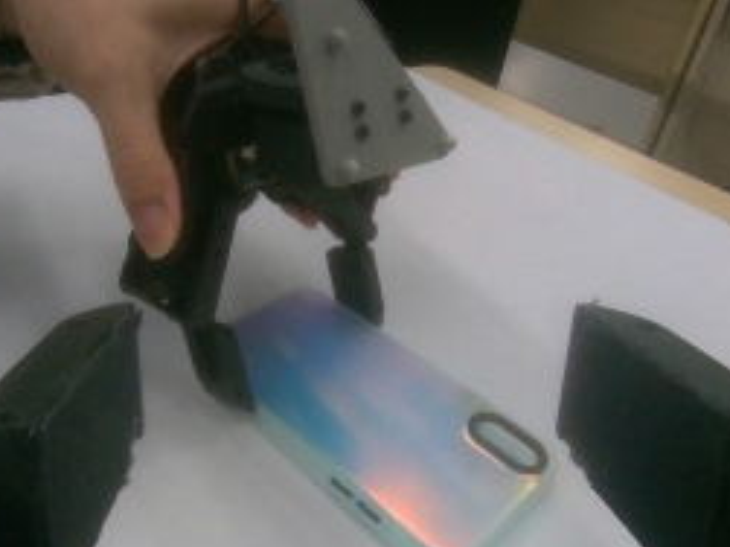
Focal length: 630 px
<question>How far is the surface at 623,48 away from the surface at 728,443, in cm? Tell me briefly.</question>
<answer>About 191.3 cm, straight-line.</answer>
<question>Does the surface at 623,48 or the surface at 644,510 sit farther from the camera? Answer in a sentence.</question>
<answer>The surface at 623,48 lies farther out.</answer>
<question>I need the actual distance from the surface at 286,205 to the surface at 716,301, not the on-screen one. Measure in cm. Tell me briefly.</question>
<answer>roughly 24.5 cm</answer>
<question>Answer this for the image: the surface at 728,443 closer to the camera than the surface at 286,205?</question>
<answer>yes</answer>
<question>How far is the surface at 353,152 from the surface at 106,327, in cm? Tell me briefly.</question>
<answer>12.4 cm or so.</answer>
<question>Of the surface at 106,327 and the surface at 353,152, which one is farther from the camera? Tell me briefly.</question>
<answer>The surface at 353,152.</answer>
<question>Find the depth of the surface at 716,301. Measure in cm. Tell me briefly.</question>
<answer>Around 36.8 cm.</answer>
